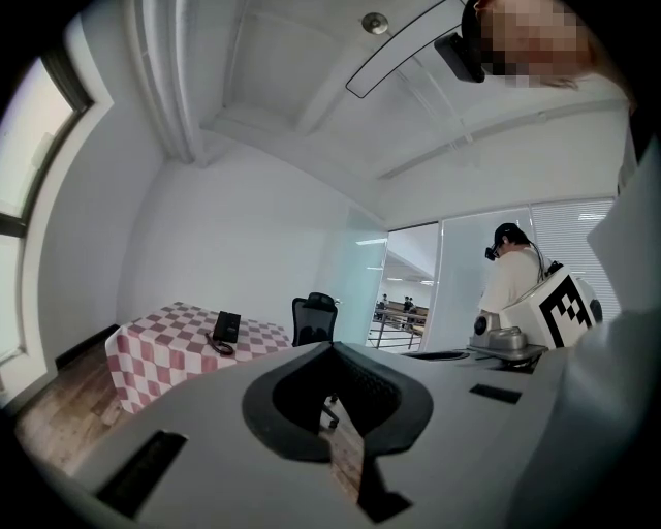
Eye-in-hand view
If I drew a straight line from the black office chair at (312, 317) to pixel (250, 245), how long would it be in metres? The segment joining the black office chair at (312, 317) and pixel (250, 245) has a length of 1.01 m.
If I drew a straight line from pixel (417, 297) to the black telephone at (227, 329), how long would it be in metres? The segment joining pixel (417, 297) and the black telephone at (227, 329) has a length of 4.43 m.
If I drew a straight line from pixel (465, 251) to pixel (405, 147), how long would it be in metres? The segment joining pixel (465, 251) and pixel (405, 147) has a length of 1.86 m.
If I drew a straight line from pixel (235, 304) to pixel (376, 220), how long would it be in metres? The segment joining pixel (235, 304) and pixel (376, 220) has a length of 2.33 m.
